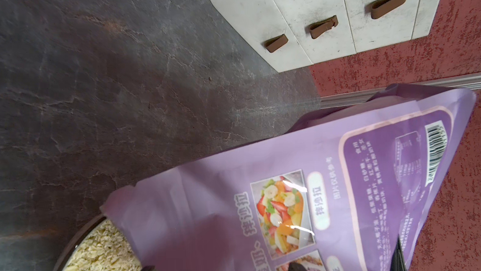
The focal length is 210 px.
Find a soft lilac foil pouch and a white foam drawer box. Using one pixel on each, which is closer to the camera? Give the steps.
Soft lilac foil pouch: at (364, 164), depth ≈ 11.7 cm
White foam drawer box: at (307, 20), depth ≈ 30.8 cm
Compare the depths: 11.7 < 30.8
Answer: soft lilac foil pouch
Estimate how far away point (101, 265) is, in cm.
14.0
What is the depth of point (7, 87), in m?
0.135
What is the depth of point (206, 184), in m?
0.102
